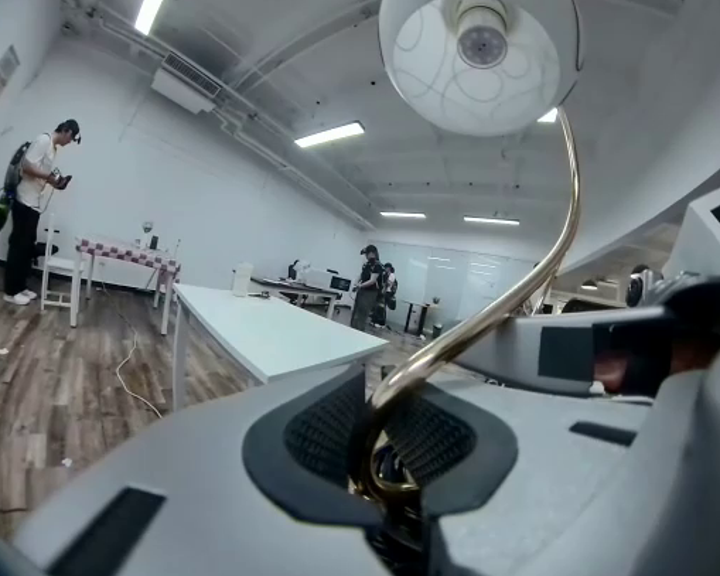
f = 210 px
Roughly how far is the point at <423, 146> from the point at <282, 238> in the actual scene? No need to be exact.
~3.3 metres

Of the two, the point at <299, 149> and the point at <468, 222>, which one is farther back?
the point at <468, 222>

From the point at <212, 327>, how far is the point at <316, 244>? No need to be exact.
~4.7 metres

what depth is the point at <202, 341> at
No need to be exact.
~1.9 metres

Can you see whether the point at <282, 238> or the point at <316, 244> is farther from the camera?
the point at <316, 244>

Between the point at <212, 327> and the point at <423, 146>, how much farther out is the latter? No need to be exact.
~2.7 metres

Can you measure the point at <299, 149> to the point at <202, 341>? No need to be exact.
~3.7 metres

